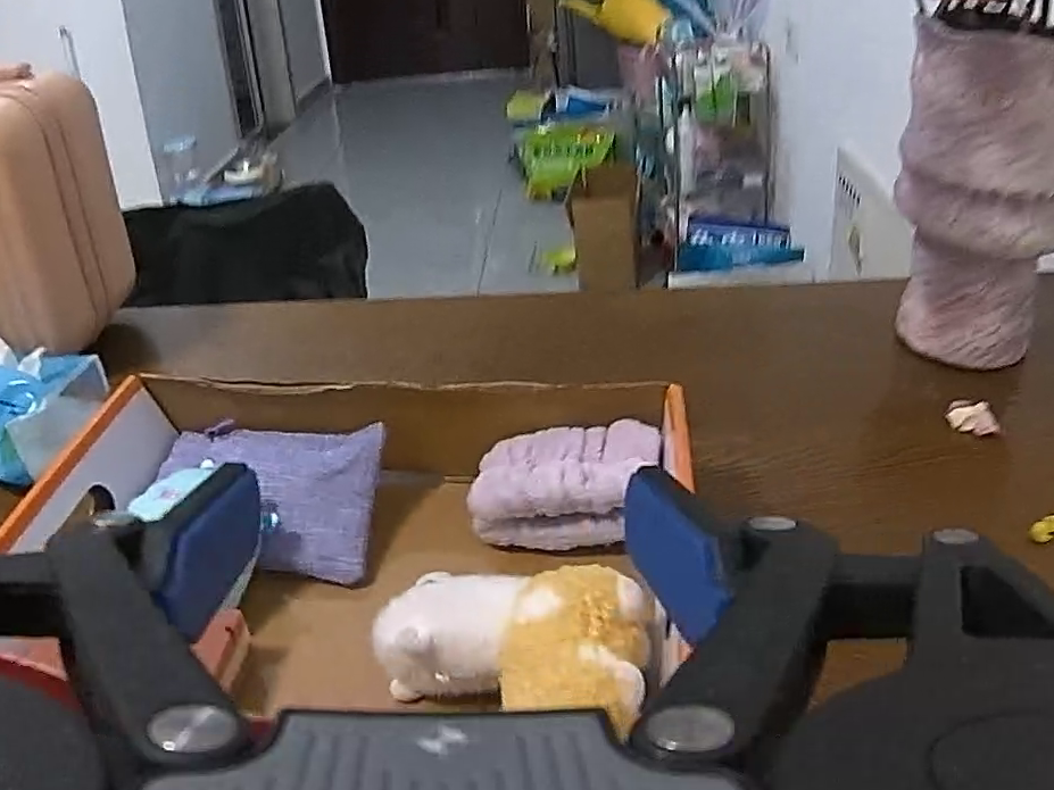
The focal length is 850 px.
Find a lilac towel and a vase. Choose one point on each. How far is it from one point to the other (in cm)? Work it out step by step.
Lilac towel: pixel (547, 490), depth ≈ 41.9 cm
Vase: pixel (989, 135), depth ≈ 44.6 cm
Offset in the image plane ≈ 35.0 cm
Depth offset = 44.6 - 41.9 = 2.7 cm
Total distance = √(offset in the image plane² + depth offset²) = √(35.0² + 2.7²) = 35.1 cm
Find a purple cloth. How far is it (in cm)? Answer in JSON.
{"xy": [320, 484], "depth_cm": 45.1}
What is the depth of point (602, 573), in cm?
34.3
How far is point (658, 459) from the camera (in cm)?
42.3
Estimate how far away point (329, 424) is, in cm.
49.3
